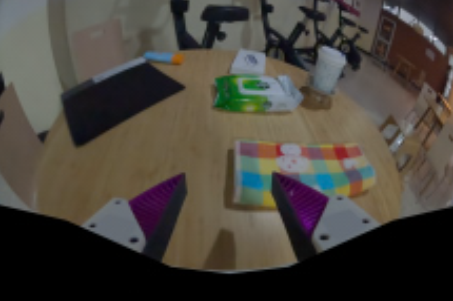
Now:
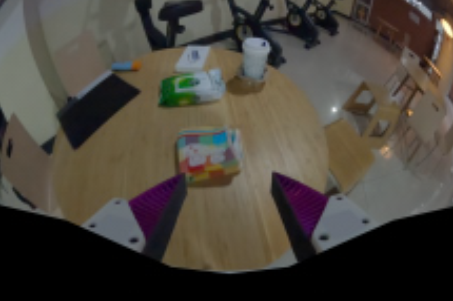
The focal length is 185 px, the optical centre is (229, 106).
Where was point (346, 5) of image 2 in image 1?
[368, 40]
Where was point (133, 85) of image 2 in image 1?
[175, 79]
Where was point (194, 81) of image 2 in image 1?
[263, 84]
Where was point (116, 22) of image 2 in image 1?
[145, 22]
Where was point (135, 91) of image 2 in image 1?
[178, 86]
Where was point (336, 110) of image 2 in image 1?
hidden
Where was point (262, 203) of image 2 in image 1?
hidden
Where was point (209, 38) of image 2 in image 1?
hidden
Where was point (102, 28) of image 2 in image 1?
[128, 25]
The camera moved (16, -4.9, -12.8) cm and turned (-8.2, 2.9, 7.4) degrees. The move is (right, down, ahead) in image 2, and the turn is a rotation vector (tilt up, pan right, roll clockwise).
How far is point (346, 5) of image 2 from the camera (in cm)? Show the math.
In image 1: (368, 40)
Lens distortion: too large to triangulate
Estimated depth ≈ 502.7 cm
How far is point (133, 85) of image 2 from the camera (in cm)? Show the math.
In image 1: (175, 79)
Lens distortion: too large to triangulate
Estimated depth ≈ 62.0 cm
